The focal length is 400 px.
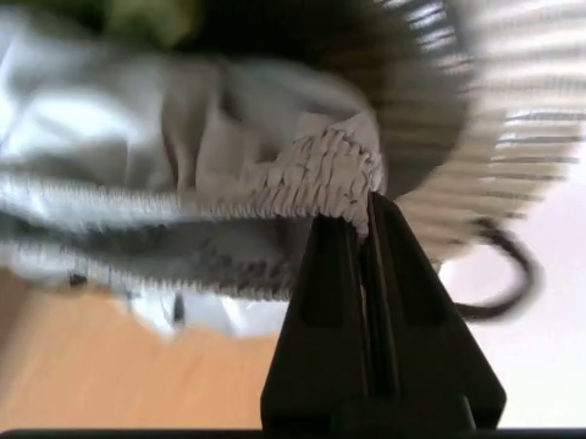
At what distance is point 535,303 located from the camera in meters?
0.701

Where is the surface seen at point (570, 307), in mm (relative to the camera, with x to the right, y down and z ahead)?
(483, 154, 650)

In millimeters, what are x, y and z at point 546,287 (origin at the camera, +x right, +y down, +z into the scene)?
(466, 125, 693)

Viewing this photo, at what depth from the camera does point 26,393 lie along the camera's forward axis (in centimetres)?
58.9

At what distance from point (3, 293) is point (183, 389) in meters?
0.312

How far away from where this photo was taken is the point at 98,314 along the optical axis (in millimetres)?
601

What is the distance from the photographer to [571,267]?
0.670 m

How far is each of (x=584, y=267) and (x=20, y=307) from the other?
879 millimetres

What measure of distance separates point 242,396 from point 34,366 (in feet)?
1.115

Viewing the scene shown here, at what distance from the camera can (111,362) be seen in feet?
2.073

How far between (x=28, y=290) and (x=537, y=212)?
870 mm

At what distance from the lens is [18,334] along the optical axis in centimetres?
56.5

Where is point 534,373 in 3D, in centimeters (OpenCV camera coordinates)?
(42.1, 27.0, 65.8)

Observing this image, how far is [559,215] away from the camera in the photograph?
0.717 meters

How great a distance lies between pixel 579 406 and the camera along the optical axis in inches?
23.33

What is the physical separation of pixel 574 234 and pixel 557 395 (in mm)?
284

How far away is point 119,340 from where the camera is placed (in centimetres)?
62.7

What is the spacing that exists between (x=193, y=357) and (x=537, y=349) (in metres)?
0.601
